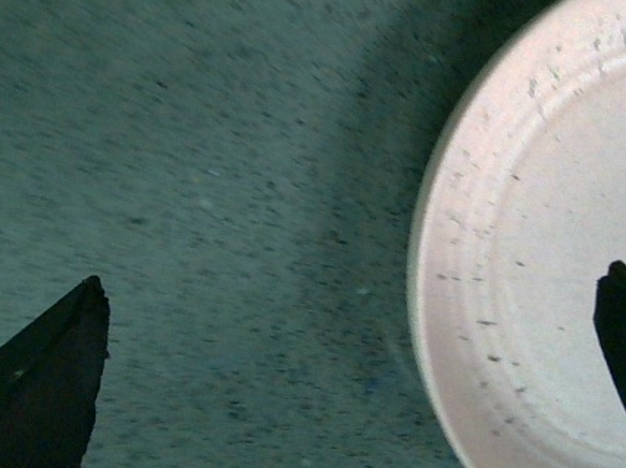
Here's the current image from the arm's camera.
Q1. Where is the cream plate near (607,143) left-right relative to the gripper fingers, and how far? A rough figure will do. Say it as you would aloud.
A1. Right eleven centimetres

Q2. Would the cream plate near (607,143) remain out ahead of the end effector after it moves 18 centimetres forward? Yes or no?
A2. No

